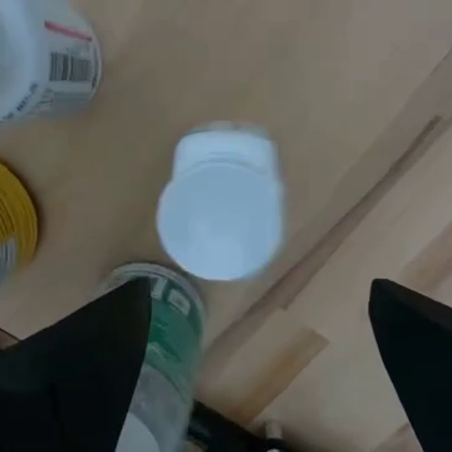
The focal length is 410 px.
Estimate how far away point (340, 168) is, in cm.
20.4
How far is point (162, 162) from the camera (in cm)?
20.5
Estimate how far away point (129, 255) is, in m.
0.223
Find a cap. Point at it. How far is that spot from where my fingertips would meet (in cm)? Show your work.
Where the fingertips would meet: pixel (269, 301), depth ≈ 11.0 cm
Cap: pixel (221, 202), depth ≈ 12.6 cm
Ahead = object depth - fingertip depth = 12.6 - 11.0 = 1.6 cm
Right of the fingertips ≈ -1.3 cm
Down from the fingertips ≈ -2.7 cm
Total distance = √(ahead² + right² + down²) = √(1.6² + (-1.3)² + (-2.7)²) = 3.4 cm
